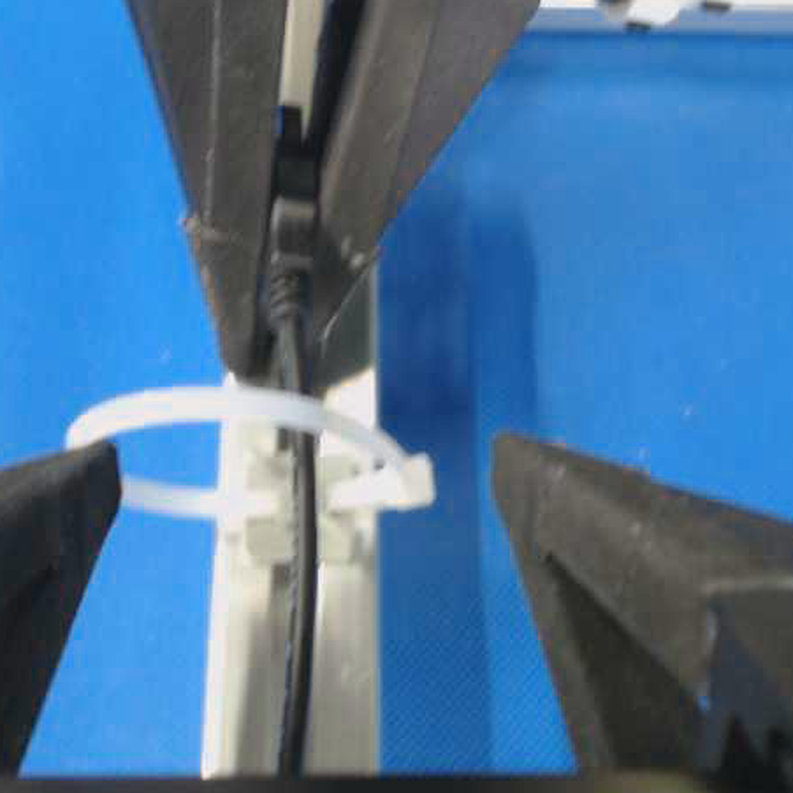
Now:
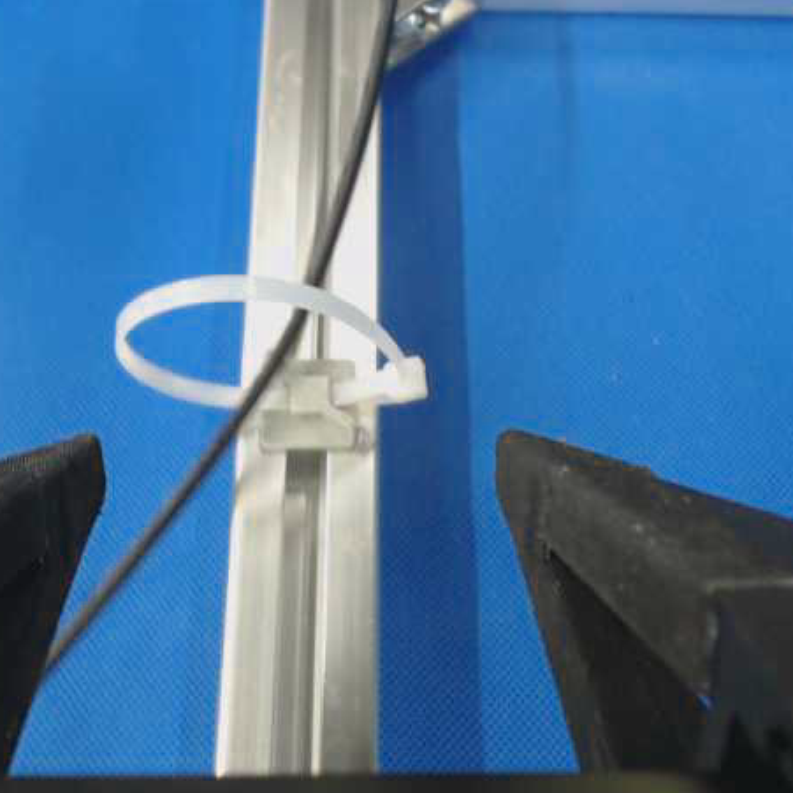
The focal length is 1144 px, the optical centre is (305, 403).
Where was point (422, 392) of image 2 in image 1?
[429, 498]
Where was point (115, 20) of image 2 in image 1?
[78, 42]
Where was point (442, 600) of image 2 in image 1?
[452, 726]
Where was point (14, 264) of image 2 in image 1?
out of view
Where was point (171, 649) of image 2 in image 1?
hidden
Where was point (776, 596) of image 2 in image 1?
on the gripper
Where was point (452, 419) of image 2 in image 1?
[461, 508]
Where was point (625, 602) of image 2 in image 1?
on the gripper
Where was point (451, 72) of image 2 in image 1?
hidden
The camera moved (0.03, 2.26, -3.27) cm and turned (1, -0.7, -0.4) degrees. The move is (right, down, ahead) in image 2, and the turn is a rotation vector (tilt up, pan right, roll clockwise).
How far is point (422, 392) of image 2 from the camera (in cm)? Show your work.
Match in image 1: (429, 498)
Lens distortion: small
With the camera's turn undone = (429, 498) rotated by (-1, 0.7, 0.4) degrees = (443, 519)
Parallax in y = 519 − 392 = 127 px
Pixels from centre = 519 − 403 = 116 px
Depth = (focal length × move down − pixels from centre × move ahead) / parallax = (1144 × 2.26 − 116 × (-3.27)) / 127 = (2585.44 − (-379.32)) / 127 = 2964.76 / 127 = 23.3 cm
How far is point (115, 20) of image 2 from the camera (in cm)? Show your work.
Match in image 1: (78, 42)
Lens distortion: small
With the camera's turn undone = (78, 42) rotated by (-1, 0.7, 0.4) degrees = (96, 63)
Parallax in y = 63 − 20 = 43 px
Pixels from centre = 63 − 403 = -340 px
Depth = (focal length × move down − pixels from centre × move ahead) / parallax = (1144 × 2.26 − (-340) × (-3.27)) / 43 = (2585.44 − 1111.8) / 43 = 1473.64 / 43 = 34.3 cm
